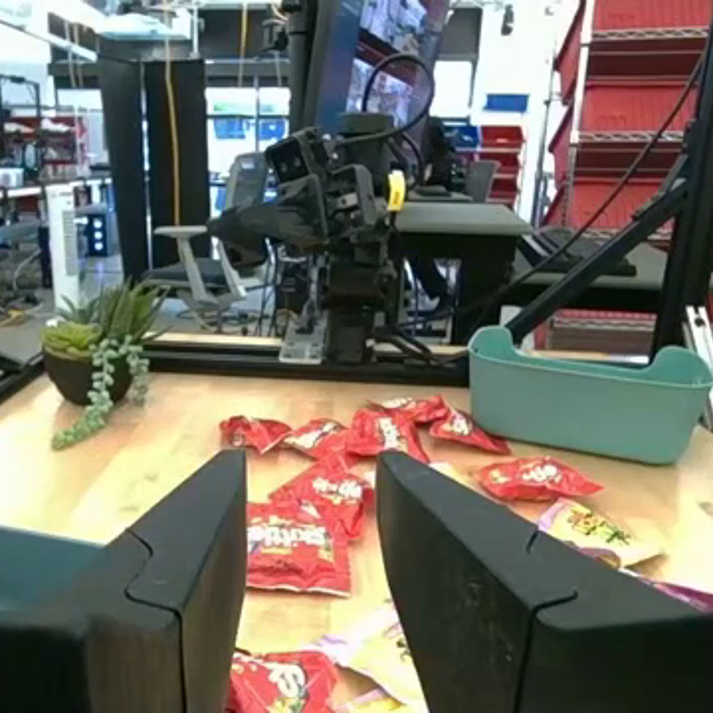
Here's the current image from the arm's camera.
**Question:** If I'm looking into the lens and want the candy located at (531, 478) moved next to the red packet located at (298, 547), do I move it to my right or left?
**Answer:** Right.

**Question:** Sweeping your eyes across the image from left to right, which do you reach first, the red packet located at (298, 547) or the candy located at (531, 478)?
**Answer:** The red packet.

